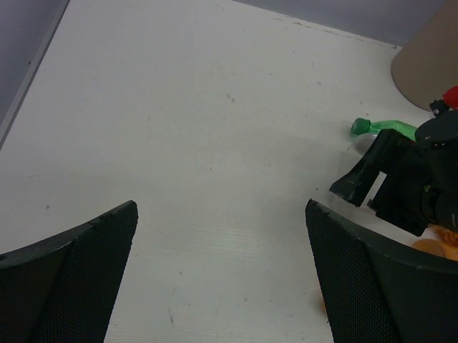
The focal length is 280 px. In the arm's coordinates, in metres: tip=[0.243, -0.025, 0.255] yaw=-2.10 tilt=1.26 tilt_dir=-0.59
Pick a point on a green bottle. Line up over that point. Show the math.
Green bottle: at (361, 125)
Spot straight below the gripper: (188, 265)
Error right in the image ≈ 0.273 m
Error up in the image ≈ 0.226 m
Image right, in the arm's axes = (cos(yaw), sin(yaw)) = (cos(-2.10), sin(-2.10)) = (-0.505, -0.863)
Image up, in the arm's axes = (-sin(yaw), cos(yaw)) = (0.863, -0.505)
Move = error right × image right + error up × image up = 0.273 × (-0.505, -0.863) + 0.226 × (0.863, -0.505) = (0.057, -0.350) m
Goal = tip + move = (0.243, -0.025) + (0.057, -0.350) = (0.300, -0.375) m
Length of the move = √(0.057² + (-0.350)²) = 0.355 m
Lined up before moving (within 0.02 m)? 0.355 ≥ 0.02, so no
